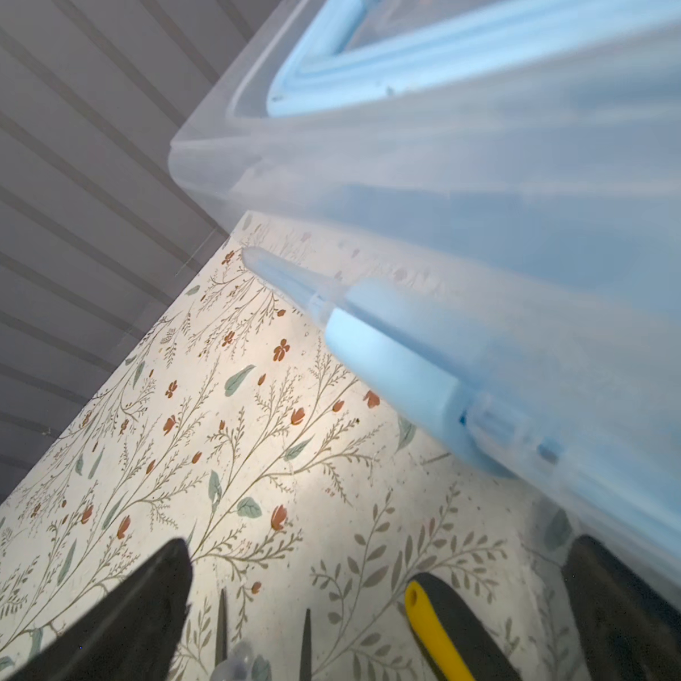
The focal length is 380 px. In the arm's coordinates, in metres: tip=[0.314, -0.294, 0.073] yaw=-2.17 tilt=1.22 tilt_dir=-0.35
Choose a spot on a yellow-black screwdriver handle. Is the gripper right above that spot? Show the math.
Yellow-black screwdriver handle: pixel (441, 631)
Going straight down, the gripper lands at: (473, 592)
Gap right in the picture ≈ -0.006 m
Gap up in the picture ≈ -0.011 m
Picture right, in the arm's axes = (cos(yaw), sin(yaw)) = (cos(-2.17), sin(-2.17)) = (-0.564, -0.826)
Picture up, in the arm's axes = (-sin(yaw), cos(yaw)) = (0.826, -0.564)
Move = gap right × picture right + gap up × picture up = -0.006 × (-0.564, -0.826) + (-0.011) × (0.826, -0.564) = (-0.006, 0.011) m
Target = tip + move = (0.314, -0.294) + (-0.006, 0.011) = (0.308, -0.283) m
Length of the move = √((-0.006)² + 0.011²) = 0.013 m
Lined up (within 0.02 m)? 0.013 < 0.02, so yes
